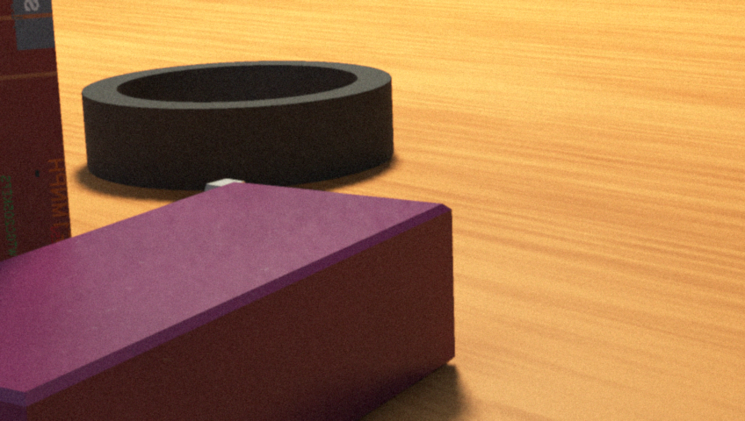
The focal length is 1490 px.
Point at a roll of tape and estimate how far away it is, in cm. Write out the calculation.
Location: (238, 129)
Endpoints: (84, 133), (392, 116)
Apparent size = √((392 − 84)² + (133 − 116)²) = 308 px
True size ≈ 9.4 cm
Distance = focal length × true size ÷ apparent size = 1490 × 9.4 ÷ 308 = 45.5 cm
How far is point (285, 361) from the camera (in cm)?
22.9
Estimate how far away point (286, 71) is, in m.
0.505
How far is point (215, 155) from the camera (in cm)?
42.6
